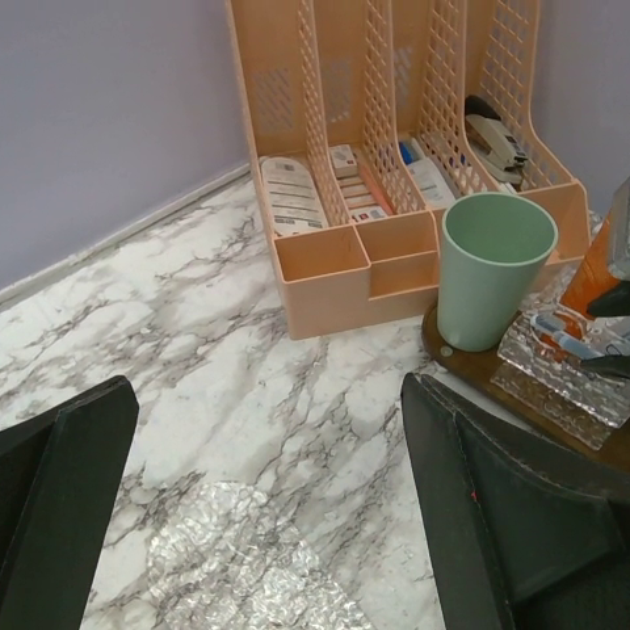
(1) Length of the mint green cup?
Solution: approximately 136 millimetres
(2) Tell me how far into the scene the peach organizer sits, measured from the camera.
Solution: approximately 634 millimetres
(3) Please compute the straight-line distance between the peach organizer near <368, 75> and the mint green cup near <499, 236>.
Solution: approximately 310 millimetres
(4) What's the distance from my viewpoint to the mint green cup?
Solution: approximately 446 millimetres
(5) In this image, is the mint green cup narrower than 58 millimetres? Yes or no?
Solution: no
